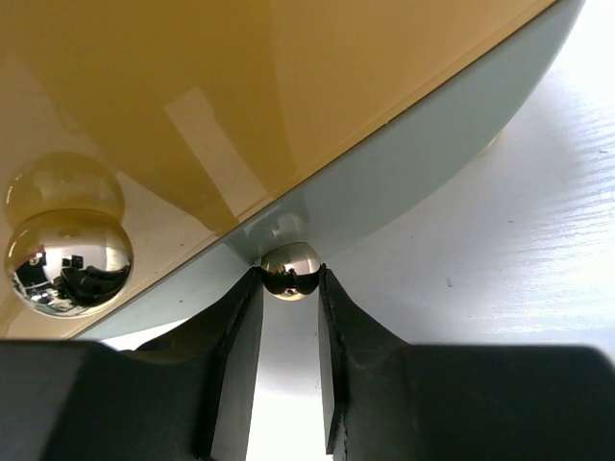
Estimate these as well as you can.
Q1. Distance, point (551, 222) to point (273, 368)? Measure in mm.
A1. The distance is about 156 mm.

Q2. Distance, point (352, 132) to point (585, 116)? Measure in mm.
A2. The distance is about 107 mm.

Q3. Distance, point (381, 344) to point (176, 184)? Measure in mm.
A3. The distance is about 61 mm.

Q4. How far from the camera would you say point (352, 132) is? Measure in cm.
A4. Looks like 9.7 cm.

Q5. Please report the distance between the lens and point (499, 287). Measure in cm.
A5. It's about 15.4 cm away.

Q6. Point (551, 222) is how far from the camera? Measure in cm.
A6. Estimated at 14.6 cm.

